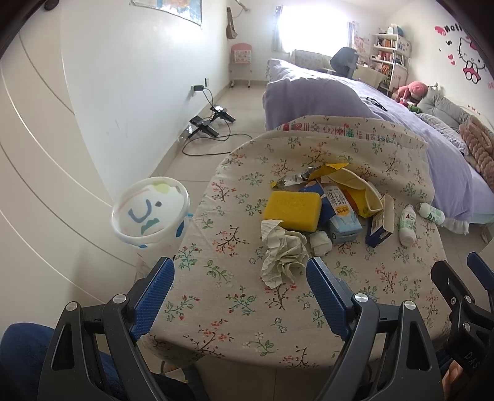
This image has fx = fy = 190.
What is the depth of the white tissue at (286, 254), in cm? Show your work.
Actual span ≈ 5.9 cm
Endpoints: (265, 254), (308, 254)
Span in pixels = 308 − 265 = 43 px
Distance from the camera = focal length × actual span / span in pixels = 190 × 5.9 / 43 = 26.1 cm
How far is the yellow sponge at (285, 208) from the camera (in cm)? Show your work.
Actual span ≈ 8.6 cm
Endpoints: (266, 206), (320, 213)
Span in pixels = √((320 − 266)² + (213 − 206)²) = 54 px
Distance from the camera = focal length × actual span / span in pixels = 190 × 8.6 / 54 = 30.3 cm
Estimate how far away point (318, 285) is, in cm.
8.9
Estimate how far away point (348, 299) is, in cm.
6.8
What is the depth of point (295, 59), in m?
1.982
